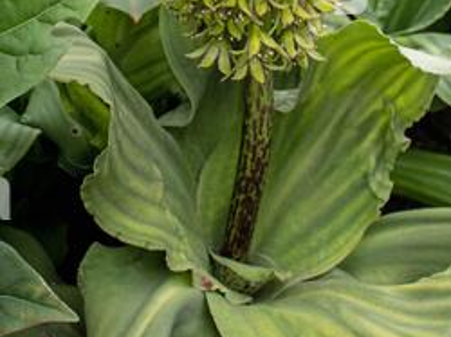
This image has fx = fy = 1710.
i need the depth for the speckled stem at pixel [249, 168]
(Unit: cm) ~89.8 centimetres
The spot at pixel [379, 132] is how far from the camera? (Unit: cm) ~89.7 centimetres
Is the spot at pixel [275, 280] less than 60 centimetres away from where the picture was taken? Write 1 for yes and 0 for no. 0
